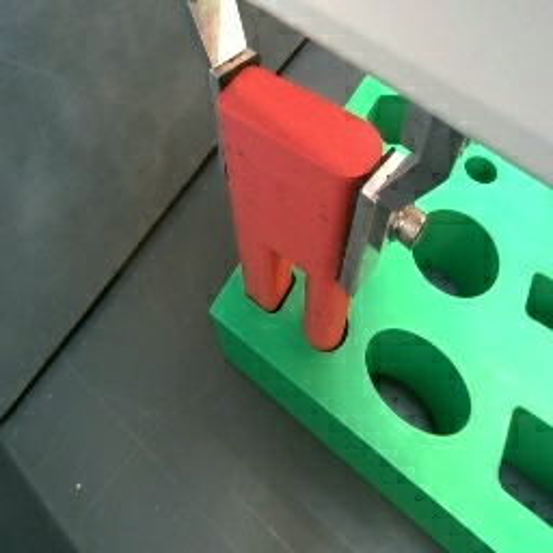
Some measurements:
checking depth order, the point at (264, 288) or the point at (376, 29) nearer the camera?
the point at (376, 29)
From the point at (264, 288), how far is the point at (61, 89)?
~20.9 cm
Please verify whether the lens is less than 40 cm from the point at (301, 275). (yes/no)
yes
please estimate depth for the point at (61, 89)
~26.1 cm
